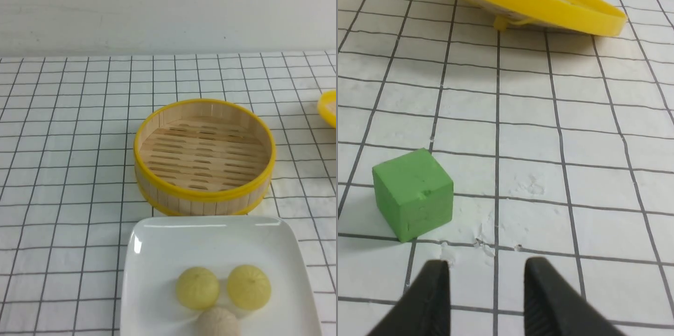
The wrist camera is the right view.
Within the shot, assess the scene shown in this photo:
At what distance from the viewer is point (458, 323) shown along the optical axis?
0.222 metres

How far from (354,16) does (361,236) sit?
0.278 m

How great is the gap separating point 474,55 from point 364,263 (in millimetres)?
241

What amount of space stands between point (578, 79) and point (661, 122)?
81mm

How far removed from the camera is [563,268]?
10.05 inches

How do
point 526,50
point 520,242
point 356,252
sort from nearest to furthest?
point 356,252 → point 520,242 → point 526,50

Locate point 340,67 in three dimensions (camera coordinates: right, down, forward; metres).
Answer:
(-0.141, -0.086, 0.375)

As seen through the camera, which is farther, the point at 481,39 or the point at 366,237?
the point at 481,39

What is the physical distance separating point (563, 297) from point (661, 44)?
43.1 centimetres

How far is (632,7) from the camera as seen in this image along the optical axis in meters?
0.532

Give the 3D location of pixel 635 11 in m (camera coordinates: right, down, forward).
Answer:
(0.145, -0.176, 0.525)

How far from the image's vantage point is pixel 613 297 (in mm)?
246

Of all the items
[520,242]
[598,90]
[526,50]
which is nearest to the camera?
[520,242]

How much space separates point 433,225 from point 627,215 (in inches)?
4.85

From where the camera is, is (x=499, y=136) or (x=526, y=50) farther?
(x=526, y=50)

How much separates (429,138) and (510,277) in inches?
4.98

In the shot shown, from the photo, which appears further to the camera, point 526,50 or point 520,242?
point 526,50

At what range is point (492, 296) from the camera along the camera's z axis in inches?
9.30

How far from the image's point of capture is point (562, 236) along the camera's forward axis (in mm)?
272

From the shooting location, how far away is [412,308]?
0.286ft

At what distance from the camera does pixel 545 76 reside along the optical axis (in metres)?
0.404

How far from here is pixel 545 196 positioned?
0.967ft

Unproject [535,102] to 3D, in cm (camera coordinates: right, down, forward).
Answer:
(2.4, -5.3, 37.2)
